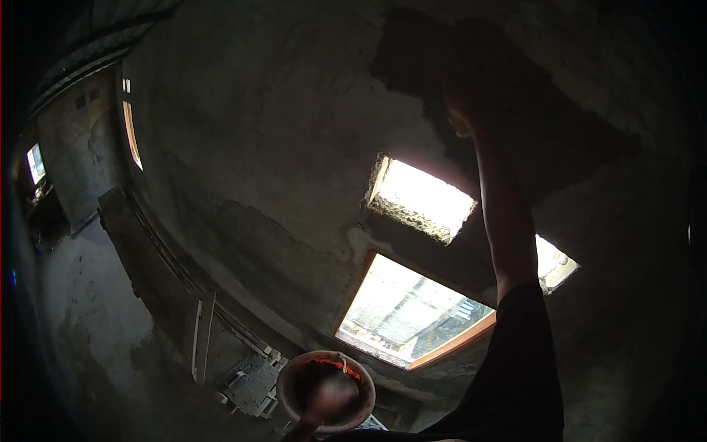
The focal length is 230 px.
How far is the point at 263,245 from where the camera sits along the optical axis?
126.4 centimetres

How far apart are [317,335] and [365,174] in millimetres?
1604

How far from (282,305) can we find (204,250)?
3.598 ft

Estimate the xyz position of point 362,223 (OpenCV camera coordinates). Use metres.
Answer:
(0.018, 0.010, 0.850)

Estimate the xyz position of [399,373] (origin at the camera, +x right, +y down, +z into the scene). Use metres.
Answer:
(0.362, 1.297, 1.584)

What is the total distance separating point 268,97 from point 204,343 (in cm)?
115.0

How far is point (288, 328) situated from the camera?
6.656 ft

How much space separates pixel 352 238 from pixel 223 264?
1.588 m

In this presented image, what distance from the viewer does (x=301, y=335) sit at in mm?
2012

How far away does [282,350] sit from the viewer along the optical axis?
2.389 metres

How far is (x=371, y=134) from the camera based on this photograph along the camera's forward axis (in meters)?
0.630

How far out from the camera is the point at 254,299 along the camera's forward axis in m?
1.938

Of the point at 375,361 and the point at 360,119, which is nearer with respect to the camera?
the point at 360,119

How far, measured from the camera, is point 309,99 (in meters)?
0.627

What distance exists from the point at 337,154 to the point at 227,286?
2281 millimetres

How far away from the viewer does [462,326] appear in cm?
109.7

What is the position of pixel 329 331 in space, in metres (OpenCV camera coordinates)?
(-0.214, 0.860, 1.600)

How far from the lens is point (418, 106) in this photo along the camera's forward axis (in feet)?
1.708

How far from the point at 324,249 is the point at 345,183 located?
381 mm
